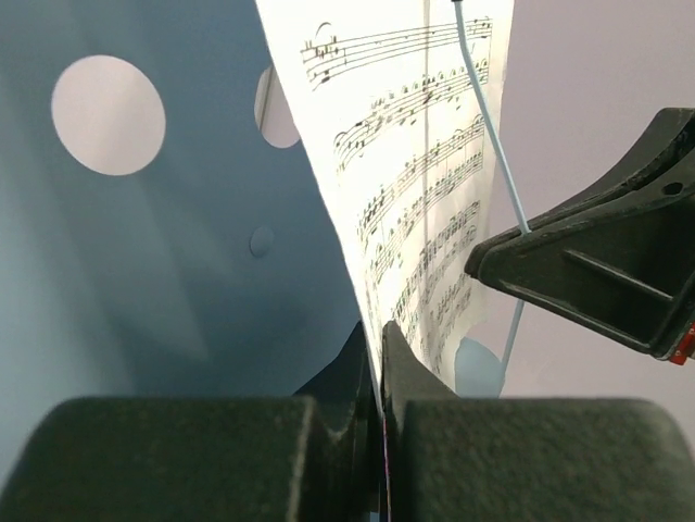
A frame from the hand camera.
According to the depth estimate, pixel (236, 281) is 12.0 cm from the camera.
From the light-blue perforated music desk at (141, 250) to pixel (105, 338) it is 1.8 cm.
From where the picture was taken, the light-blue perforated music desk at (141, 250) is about 9.7 cm away.
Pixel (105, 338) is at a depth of 9.4 cm.
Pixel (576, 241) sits 17.8 cm from the camera.
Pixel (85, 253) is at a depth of 8.8 cm.
